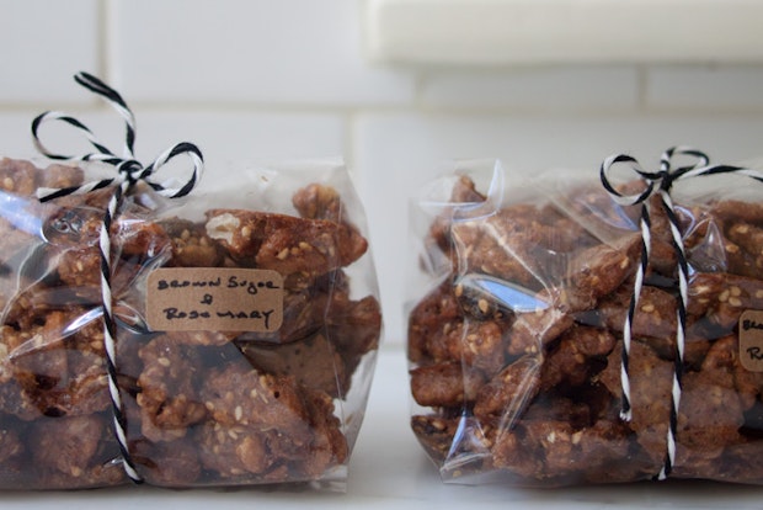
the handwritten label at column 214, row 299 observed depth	32.6 centimetres
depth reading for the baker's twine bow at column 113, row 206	33.5 centimetres
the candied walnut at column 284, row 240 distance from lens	33.4 centimetres
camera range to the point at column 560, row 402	33.4 centimetres
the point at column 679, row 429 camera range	33.3 centimetres
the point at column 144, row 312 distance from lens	32.8 centimetres
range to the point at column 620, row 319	33.0 centimetres
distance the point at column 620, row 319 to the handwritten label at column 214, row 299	11.2 centimetres
